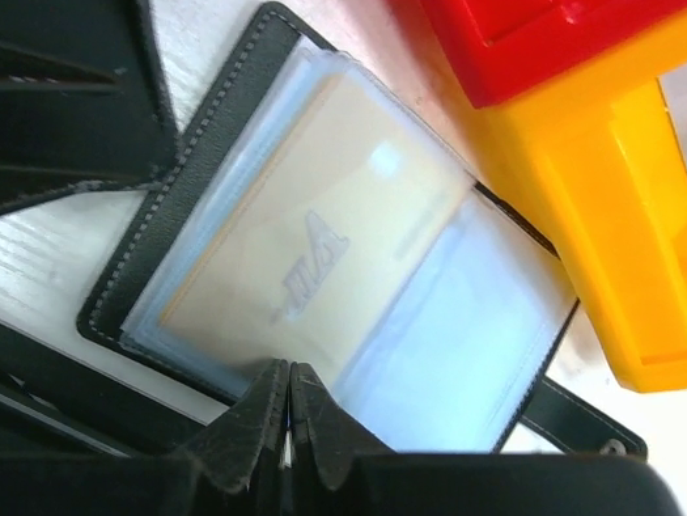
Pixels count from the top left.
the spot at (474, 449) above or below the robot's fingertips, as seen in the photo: below
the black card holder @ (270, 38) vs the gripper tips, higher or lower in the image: higher
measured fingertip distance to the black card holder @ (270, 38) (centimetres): 9
